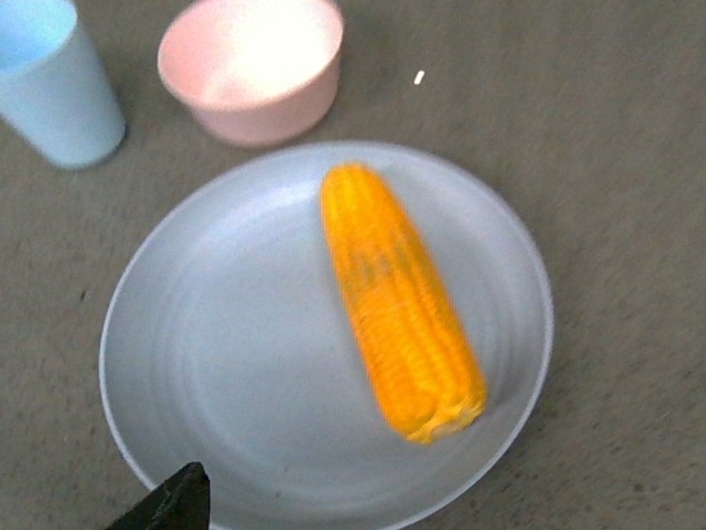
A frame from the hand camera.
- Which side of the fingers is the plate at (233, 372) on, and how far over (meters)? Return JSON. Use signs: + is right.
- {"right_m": -0.099}
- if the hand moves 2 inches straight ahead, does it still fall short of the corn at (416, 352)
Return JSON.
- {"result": true}
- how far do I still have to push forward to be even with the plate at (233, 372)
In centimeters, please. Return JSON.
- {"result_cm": 18.9}
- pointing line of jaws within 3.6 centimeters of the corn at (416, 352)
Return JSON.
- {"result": false}
